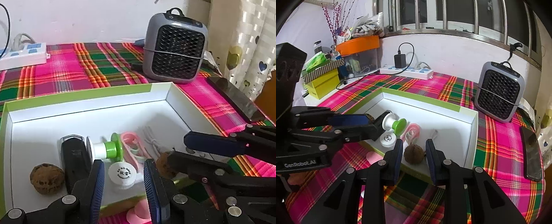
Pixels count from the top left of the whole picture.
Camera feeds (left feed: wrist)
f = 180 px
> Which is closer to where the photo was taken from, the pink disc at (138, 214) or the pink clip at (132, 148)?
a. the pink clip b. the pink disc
b.
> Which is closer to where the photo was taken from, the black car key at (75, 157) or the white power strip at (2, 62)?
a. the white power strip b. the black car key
b.
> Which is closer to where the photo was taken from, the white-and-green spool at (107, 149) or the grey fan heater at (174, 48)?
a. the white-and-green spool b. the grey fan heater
a.
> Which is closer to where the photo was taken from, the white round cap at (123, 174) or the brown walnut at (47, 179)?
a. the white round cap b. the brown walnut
b.
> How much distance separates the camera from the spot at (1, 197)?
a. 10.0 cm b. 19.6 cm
a.
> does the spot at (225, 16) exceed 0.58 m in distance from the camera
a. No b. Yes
a.
